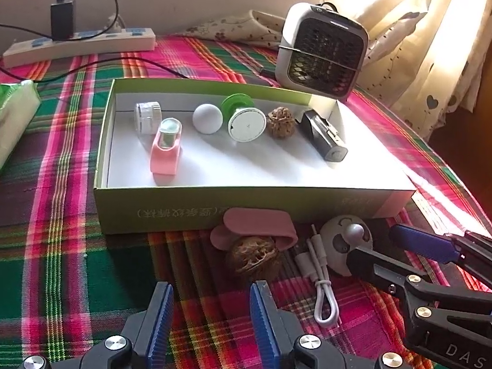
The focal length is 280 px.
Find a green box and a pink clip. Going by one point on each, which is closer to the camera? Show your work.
Green box: at (264, 173), depth ≈ 21.3 cm
Pink clip: at (239, 221), depth ≈ 14.7 cm
Comparison: 14.7 < 21.3
Closer to the camera: pink clip
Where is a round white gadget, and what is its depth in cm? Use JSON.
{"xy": [207, 118], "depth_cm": 22.1}
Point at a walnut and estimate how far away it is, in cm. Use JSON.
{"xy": [282, 123], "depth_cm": 23.2}
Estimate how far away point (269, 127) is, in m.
0.241
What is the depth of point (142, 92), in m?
0.229
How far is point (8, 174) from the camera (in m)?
0.170
